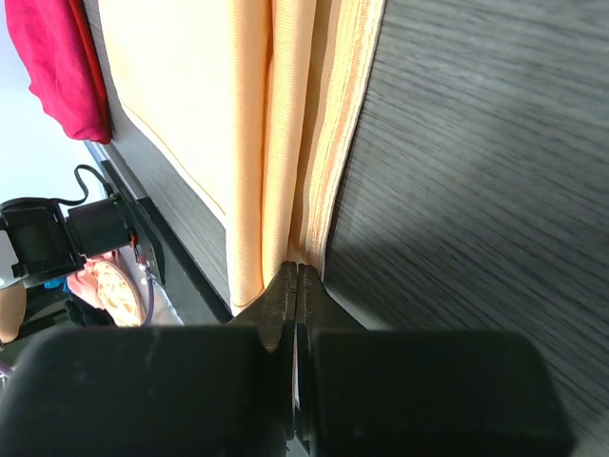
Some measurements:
Pixel <377, 113> has a depth from the camera of 0.097 meters.
The camera sees pixel <148, 104> at a depth of 0.249 meters.
Relative to the camera, pixel <454, 193> sits at a depth of 0.086 meters.
The depth of pixel <346, 107> is 0.104 meters.
Pixel <454, 193> and pixel <51, 416> are 0.082 meters apart.
The z-distance from the camera to pixel <51, 416> is 0.030 meters.
The distance of pixel <346, 107> from pixel <323, 29> is about 0.022 meters.
